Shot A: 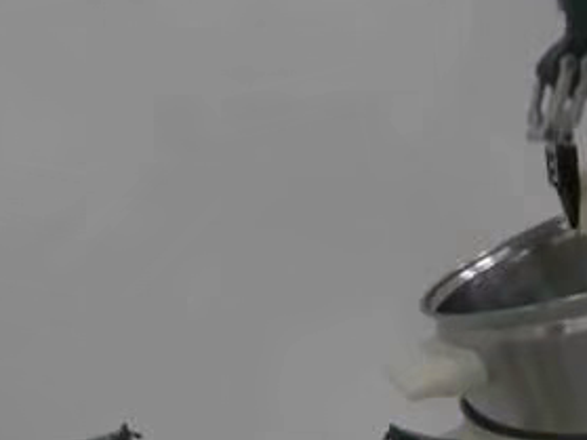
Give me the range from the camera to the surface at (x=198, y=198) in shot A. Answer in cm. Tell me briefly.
Close to 66.7 cm.
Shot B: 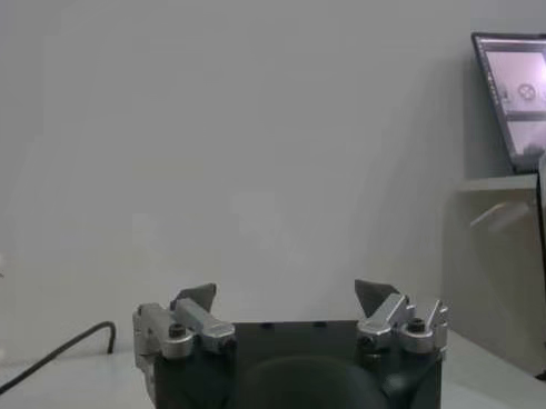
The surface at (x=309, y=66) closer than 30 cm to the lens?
No
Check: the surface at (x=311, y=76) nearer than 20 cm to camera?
No
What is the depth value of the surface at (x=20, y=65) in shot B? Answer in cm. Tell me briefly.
About 50.8 cm from the camera.
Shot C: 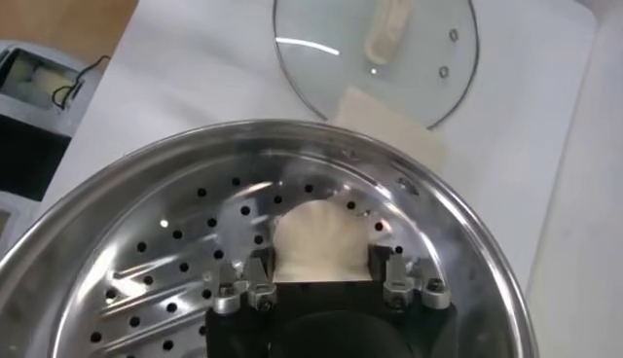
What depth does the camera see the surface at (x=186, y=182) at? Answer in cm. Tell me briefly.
24.6 cm or so.
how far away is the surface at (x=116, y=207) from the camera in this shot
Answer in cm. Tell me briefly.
I'd say 23.5 cm.
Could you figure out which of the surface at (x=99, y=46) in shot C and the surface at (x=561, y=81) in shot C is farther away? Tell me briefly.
My answer is the surface at (x=99, y=46) in shot C.
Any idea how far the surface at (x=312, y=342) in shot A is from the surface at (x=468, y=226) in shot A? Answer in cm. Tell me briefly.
Straight line: 20.6 cm.
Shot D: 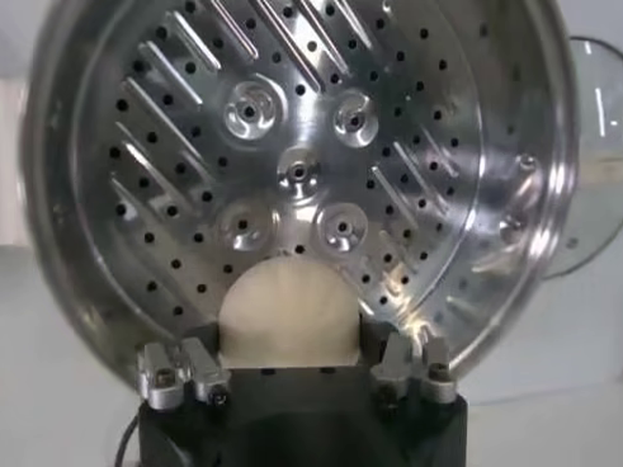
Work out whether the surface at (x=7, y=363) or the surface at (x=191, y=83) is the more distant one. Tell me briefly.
It's the surface at (x=7, y=363).
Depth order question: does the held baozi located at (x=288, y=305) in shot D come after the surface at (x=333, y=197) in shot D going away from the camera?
No
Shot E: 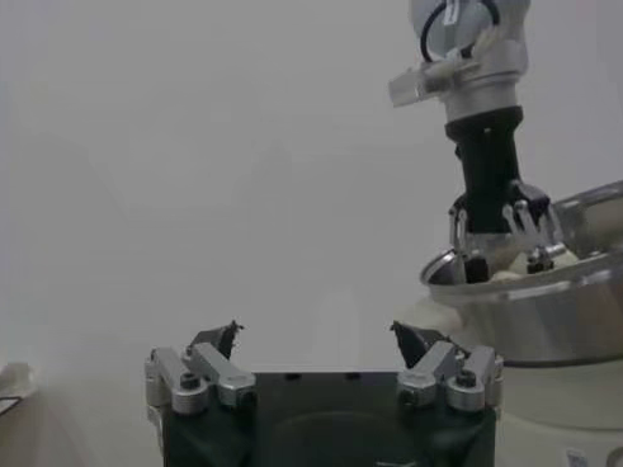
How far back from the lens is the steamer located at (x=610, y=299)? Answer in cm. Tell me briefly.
The depth is 29.4 cm.
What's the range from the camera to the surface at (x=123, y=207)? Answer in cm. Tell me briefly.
Looks like 63.3 cm.
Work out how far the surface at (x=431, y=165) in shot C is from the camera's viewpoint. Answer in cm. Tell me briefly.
It's about 42.0 cm away.
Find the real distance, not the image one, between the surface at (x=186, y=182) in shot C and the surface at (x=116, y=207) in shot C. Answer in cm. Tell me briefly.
I'd say 5.2 cm.
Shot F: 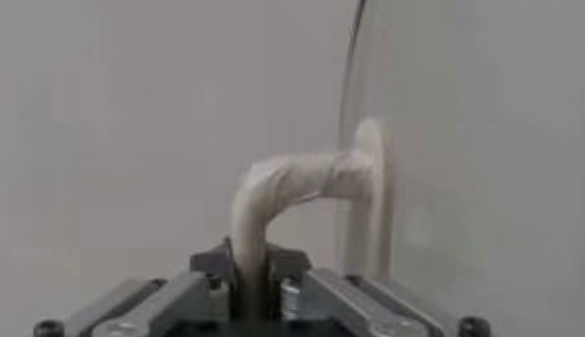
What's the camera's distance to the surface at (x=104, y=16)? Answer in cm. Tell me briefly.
The surface at (x=104, y=16) sits about 42.4 cm away.
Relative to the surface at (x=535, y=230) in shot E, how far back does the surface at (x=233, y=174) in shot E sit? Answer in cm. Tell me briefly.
The gap is 28.5 cm.
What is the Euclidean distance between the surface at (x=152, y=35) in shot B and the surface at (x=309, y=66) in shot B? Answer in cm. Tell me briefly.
23.8 cm
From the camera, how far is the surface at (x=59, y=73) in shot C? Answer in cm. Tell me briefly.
Its depth is about 88.1 cm.
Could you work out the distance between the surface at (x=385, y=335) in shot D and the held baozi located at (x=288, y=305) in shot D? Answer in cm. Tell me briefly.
~5.2 cm
